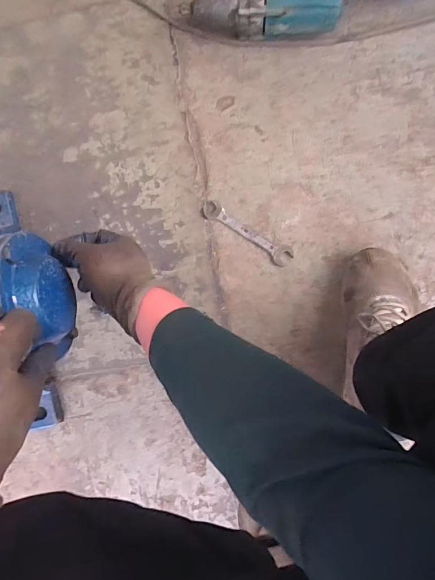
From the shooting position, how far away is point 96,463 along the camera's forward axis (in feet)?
2.274

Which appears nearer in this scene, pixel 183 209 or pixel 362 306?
pixel 362 306

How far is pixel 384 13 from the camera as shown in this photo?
631 mm

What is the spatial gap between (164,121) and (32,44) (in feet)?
0.934

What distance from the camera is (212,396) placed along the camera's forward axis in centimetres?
30.5

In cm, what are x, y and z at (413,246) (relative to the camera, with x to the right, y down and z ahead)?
(33.7, -7.4, 63.9)

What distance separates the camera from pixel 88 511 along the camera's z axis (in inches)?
15.25

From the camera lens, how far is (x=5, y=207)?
65.9cm

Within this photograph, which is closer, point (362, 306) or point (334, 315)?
point (362, 306)

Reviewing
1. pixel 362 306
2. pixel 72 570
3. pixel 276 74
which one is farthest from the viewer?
pixel 276 74

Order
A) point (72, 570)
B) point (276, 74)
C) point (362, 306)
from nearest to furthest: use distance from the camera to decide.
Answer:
1. point (72, 570)
2. point (362, 306)
3. point (276, 74)

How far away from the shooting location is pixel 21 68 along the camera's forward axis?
68.2 centimetres

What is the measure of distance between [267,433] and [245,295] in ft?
1.318

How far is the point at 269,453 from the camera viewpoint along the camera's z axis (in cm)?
27.0

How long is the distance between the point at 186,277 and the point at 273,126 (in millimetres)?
304

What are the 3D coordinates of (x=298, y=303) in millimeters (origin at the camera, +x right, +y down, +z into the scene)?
(142, 23, 658)

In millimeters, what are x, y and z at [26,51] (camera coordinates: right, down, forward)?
(-349, -435, 680)

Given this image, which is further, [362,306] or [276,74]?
[276,74]

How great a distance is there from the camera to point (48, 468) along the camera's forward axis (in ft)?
2.293

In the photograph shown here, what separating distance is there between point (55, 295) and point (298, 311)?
0.410m

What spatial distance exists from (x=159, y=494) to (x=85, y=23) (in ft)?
2.842

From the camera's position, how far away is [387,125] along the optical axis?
2.097ft

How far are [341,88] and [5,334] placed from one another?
646 millimetres
